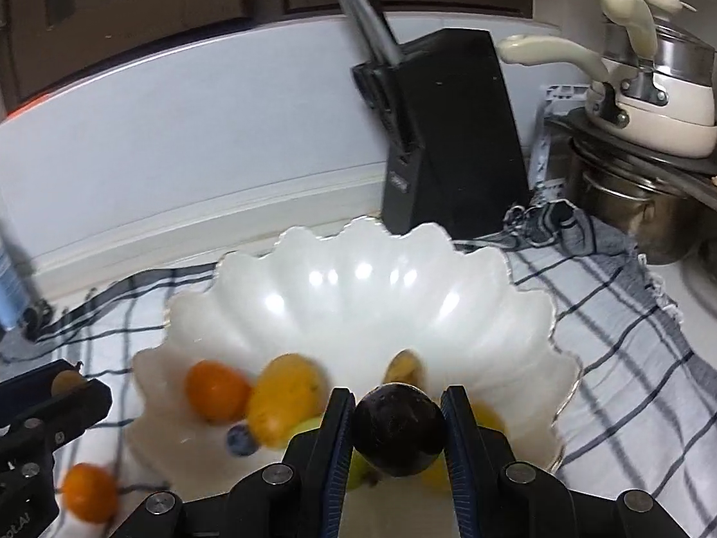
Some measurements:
1. How wide is the dark round fruit located at (399, 431) from the gripper's point of view (inches)? Round it.
1 in
2. So which is further, the black knife block or the orange located at (217, 390)?
The black knife block
